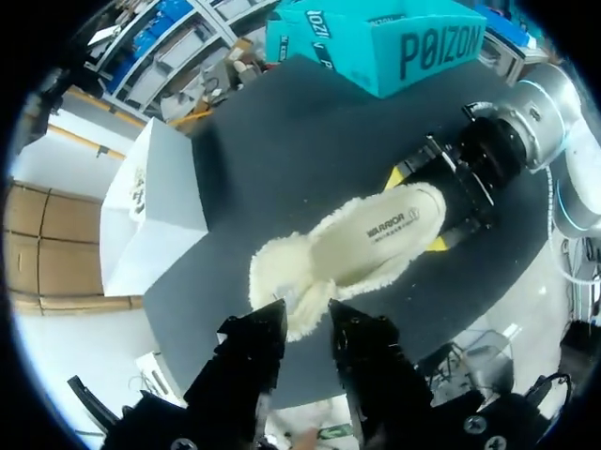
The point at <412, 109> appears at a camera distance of 26 centimeters.
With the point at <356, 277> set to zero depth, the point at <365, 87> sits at 4 centimeters.
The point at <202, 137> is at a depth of 40 centimeters.
